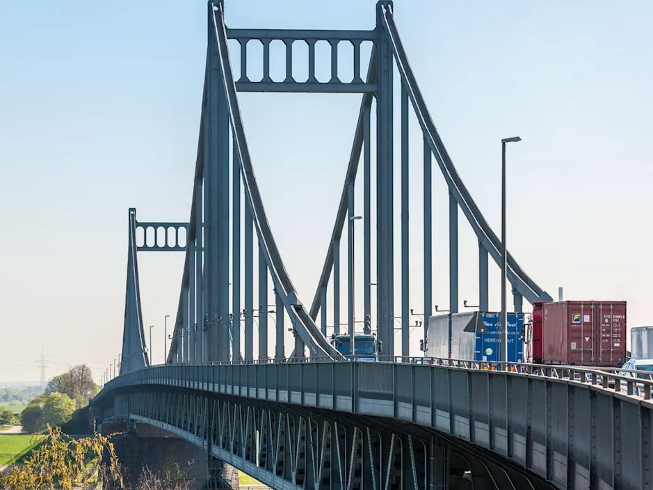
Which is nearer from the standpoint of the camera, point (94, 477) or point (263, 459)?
point (263, 459)

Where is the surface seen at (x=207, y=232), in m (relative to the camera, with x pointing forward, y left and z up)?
(77.27, 6.72, 0.69)

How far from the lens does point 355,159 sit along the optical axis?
66199 millimetres

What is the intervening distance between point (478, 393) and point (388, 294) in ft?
92.6

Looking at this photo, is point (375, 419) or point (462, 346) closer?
point (375, 419)

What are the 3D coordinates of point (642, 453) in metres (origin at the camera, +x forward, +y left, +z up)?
(17.86, -4.12, -2.71)

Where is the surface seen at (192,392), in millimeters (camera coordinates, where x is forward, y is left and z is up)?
(75763, 7433, -8184)

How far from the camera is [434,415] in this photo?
3103 cm

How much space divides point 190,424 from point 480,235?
106ft

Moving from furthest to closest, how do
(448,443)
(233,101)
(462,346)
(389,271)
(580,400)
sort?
(233,101)
(389,271)
(462,346)
(448,443)
(580,400)

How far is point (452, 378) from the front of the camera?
29879mm

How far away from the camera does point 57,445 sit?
49996mm

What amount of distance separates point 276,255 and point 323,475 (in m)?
19.3

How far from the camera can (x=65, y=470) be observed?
148 feet

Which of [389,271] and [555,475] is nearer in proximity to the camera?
[555,475]

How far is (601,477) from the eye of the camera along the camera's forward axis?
20.0 meters

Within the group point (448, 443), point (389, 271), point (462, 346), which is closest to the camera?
point (448, 443)

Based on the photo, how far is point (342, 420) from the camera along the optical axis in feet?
139

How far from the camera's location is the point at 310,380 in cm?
4215

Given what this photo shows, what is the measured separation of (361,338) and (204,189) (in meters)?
18.2

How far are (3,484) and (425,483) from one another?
10584mm

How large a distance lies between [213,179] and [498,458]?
156 ft

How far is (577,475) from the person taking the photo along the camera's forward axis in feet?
70.6
